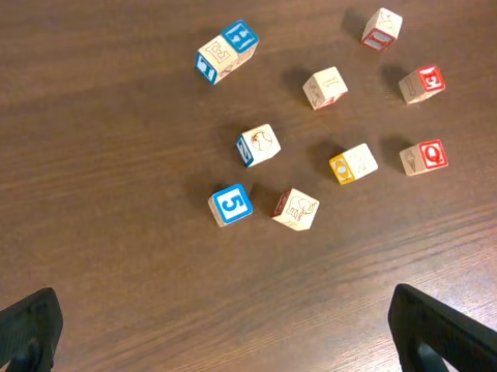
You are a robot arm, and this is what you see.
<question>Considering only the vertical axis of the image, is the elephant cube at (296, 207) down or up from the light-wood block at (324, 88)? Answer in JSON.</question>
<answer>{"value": "down"}</answer>
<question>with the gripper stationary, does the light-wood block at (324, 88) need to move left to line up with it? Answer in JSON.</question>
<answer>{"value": true}</answer>
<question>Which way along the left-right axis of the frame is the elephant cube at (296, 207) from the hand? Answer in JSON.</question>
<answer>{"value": "right"}</answer>
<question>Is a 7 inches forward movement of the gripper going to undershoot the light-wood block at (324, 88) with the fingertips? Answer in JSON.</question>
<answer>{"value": true}</answer>
